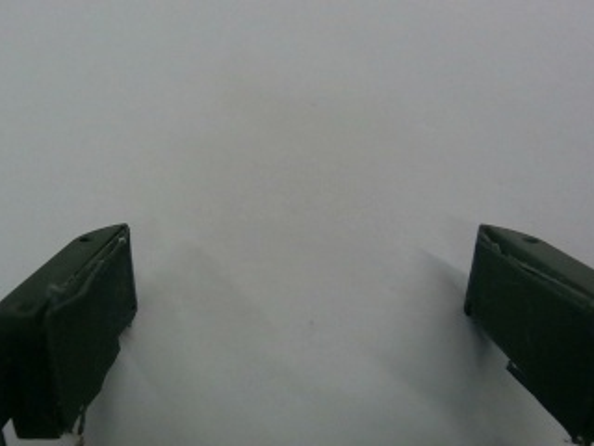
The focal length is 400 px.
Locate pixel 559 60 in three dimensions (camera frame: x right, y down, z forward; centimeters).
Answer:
(9.2, -5.7, 14.8)

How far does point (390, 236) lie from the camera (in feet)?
0.367

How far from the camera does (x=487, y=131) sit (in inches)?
5.15

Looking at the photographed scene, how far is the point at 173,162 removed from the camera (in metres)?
0.120

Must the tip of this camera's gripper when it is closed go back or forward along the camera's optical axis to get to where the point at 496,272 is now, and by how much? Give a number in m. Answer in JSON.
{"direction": "back", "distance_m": 0.030}

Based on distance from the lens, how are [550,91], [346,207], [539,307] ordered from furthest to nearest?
1. [550,91]
2. [346,207]
3. [539,307]

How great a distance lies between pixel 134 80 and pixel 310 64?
61 mm

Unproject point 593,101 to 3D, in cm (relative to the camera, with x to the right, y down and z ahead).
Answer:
(9.8, -4.0, 14.1)

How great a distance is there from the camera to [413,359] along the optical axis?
0.321 feet

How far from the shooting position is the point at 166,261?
105mm

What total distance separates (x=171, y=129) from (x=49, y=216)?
0.146 feet

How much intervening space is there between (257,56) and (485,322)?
0.360 feet

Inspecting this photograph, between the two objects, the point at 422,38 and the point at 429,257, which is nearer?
the point at 429,257

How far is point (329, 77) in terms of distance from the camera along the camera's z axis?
138 mm

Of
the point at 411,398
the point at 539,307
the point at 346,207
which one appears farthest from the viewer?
the point at 346,207

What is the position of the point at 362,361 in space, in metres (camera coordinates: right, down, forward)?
(0.015, 0.033, 0.097)

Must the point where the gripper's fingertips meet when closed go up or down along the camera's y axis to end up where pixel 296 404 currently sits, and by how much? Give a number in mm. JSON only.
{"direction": "down", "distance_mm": 35}

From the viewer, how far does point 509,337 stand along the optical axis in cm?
7.9

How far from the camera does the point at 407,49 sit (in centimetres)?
14.7

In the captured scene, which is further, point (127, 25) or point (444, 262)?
point (127, 25)

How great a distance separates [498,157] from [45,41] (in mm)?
162

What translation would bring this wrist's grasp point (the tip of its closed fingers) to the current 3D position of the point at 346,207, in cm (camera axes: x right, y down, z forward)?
(1.3, -1.1, 0.3)

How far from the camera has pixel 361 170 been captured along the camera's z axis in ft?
0.399

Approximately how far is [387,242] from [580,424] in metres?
0.056

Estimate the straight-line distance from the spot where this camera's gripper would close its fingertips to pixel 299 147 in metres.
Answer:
0.032

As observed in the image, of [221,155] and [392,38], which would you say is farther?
[392,38]
